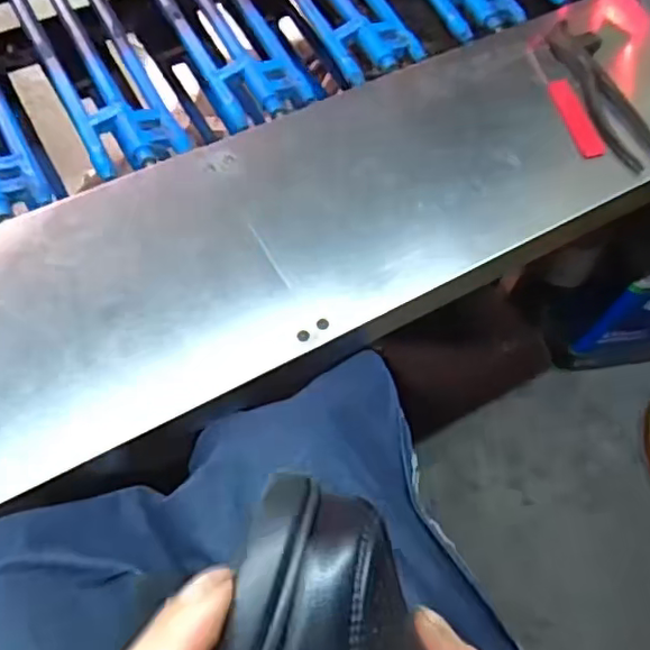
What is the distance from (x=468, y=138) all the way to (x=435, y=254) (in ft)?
0.46

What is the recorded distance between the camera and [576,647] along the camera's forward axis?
119.3 centimetres

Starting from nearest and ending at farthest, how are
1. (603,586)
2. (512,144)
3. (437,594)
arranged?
(437,594) < (512,144) < (603,586)

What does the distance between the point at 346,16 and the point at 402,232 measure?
1.102 ft

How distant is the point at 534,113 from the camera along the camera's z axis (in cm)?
68.6

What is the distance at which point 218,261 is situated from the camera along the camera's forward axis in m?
0.60

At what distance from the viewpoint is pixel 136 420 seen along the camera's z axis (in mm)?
530

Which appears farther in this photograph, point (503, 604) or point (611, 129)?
point (503, 604)

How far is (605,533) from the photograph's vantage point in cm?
124.5

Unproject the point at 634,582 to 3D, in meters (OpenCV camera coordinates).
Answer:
(0.586, 0.486, 1.201)

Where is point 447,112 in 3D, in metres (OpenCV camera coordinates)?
(0.125, -0.213, 0.679)

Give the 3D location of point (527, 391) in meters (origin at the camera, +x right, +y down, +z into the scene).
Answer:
(0.422, 0.139, 1.356)

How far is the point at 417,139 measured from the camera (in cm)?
66.1

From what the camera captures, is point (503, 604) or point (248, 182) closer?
point (248, 182)

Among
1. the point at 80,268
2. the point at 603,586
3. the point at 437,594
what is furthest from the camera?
the point at 603,586

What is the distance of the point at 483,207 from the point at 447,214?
37 millimetres

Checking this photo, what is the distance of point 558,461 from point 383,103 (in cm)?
89.7

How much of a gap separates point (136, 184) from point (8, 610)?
37.6 centimetres

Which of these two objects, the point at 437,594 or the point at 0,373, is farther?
the point at 0,373

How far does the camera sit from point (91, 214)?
0.60m

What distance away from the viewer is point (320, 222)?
0.62 meters

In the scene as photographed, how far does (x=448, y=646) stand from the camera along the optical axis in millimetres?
257

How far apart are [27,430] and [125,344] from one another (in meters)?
0.10
